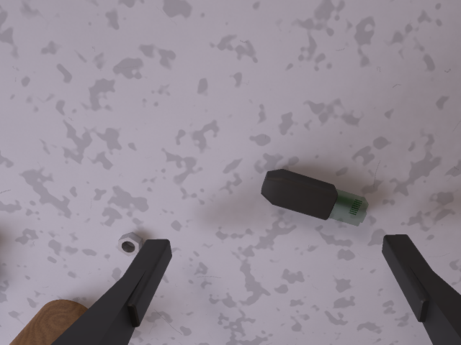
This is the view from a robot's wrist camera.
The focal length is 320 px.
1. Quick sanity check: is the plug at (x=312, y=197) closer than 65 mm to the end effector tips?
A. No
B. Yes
B.
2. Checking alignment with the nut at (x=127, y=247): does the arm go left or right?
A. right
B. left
B.
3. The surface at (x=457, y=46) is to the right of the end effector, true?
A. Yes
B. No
A.
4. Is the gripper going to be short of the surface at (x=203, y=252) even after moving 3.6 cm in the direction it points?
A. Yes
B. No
B.
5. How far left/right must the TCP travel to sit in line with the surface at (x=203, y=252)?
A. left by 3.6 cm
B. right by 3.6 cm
A.
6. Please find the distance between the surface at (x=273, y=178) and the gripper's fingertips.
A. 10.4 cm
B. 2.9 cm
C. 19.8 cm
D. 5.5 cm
B.
